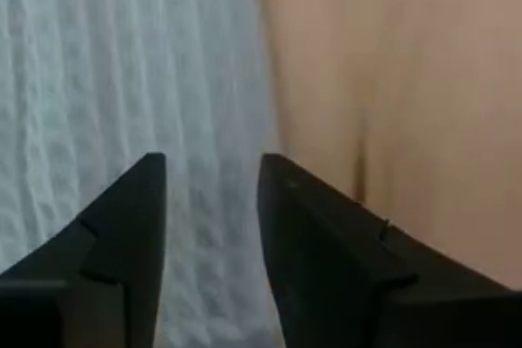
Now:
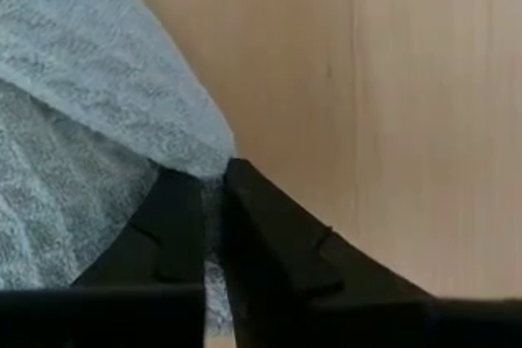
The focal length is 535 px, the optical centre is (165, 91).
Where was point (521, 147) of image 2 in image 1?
hidden
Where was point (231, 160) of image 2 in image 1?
on the gripper
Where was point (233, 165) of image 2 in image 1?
on the gripper
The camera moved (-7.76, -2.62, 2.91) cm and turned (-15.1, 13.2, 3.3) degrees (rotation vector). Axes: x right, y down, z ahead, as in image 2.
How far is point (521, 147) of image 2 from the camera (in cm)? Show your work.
Match in image 1: hidden, so can't triangulate
Depth ≈ 12.1 cm
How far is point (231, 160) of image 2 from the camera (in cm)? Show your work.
Match in image 1: it moves with the camera, so can't triangulate
Depth ≈ 10.0 cm
